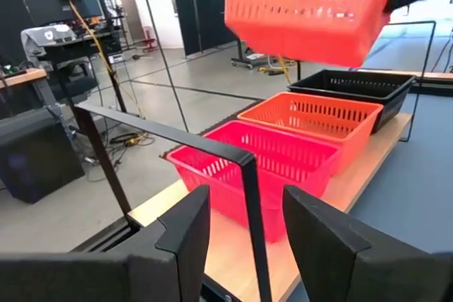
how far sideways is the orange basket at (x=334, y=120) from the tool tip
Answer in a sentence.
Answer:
To line the gripper up with the orange basket at (x=334, y=120), it needs to move 15.9 cm to the right.
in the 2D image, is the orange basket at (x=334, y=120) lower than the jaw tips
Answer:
No.
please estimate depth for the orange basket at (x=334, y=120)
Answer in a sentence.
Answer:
From the look of it, the orange basket at (x=334, y=120) is 41.1 cm from the camera.
